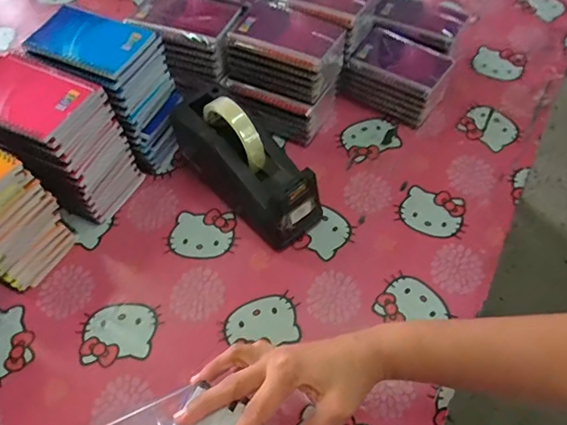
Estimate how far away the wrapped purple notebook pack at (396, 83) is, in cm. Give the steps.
Edges: (351, 55), (442, 97)
Actual size ≈ 14.4 cm
Size in the image = sqrt((442 - 351)^2 + (97 - 55)^2) = 100 px
Focal length ≈ 470 px
Distance = focal length * actual size / size in the image = 470 * 14.4 / 100 = 67.7 cm
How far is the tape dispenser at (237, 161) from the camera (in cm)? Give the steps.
Edges: (180, 102), (311, 228)
Actual size ≈ 21.9 cm
Size in the image = sqrt((311 - 180)^2 + (228 - 102)^2) = 182 px
Distance = focal length * actual size / size in the image = 470 * 21.9 / 182 = 56.6 cm
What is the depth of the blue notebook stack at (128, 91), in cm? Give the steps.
Edges: (36, 31), (172, 168)
Actual size ≈ 24.9 cm
Size in the image = sqrt((172 - 36)^2 + (168 - 31)^2) = 193 px
Distance = focal length * actual size / size in the image = 470 * 24.9 / 193 = 60.6 cm
